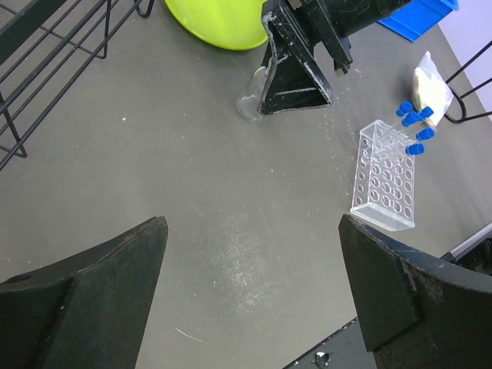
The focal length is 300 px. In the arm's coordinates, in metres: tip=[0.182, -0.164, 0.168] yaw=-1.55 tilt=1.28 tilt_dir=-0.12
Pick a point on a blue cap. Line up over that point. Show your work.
Blue cap: pixel (405, 108)
Going straight down, the gripper lands at: (184, 261)
Error right in the image ≈ 0.229 m
Error up in the image ≈ 0.180 m
Image right, in the arm's axes = (cos(yaw), sin(yaw)) = (cos(-1.55), sin(-1.55)) = (0.021, -1.000)
Image up, in the arm's axes = (-sin(yaw), cos(yaw)) = (1.000, 0.021)
Move = error right * image right + error up * image up = 0.229 * (0.021, -1.000) + 0.180 * (1.000, 0.021) = (0.185, -0.225) m
Goal = tip + move = (0.182, -0.164) + (0.185, -0.225) = (0.367, -0.389) m
Distance to move = sqrt(0.185^2 + (-0.225)^2) = 0.291 m
Lined up already (within 0.02 m)? 0.291 >= 0.02, so no
